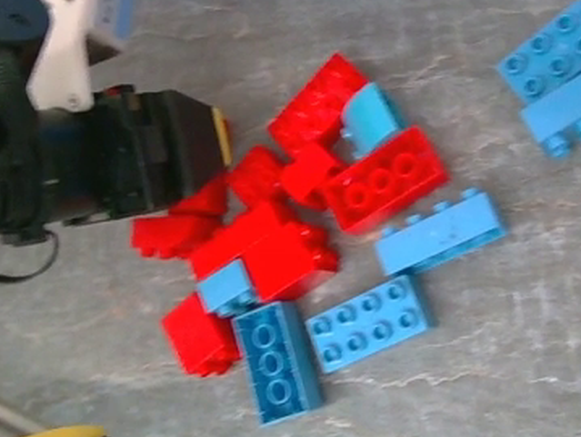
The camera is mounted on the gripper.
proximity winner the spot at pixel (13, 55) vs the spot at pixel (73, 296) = spot at pixel (13, 55)
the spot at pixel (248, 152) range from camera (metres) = 0.391
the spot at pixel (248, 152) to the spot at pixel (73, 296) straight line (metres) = 0.179
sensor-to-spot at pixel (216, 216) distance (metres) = 0.406
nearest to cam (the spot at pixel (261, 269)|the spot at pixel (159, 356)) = spot at pixel (261, 269)
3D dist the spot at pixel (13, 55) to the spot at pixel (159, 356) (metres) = 0.243
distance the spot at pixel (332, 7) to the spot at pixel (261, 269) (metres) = 0.173
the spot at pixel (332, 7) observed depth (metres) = 0.401
